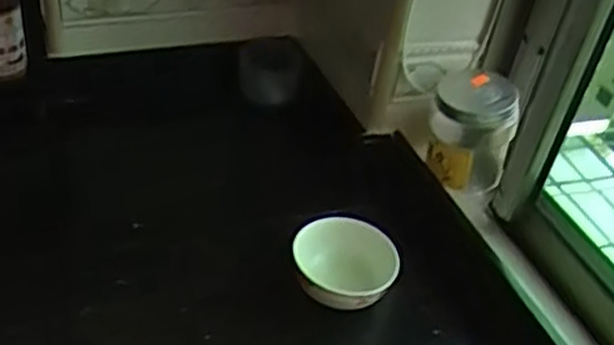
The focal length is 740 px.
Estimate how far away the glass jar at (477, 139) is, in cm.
86.3
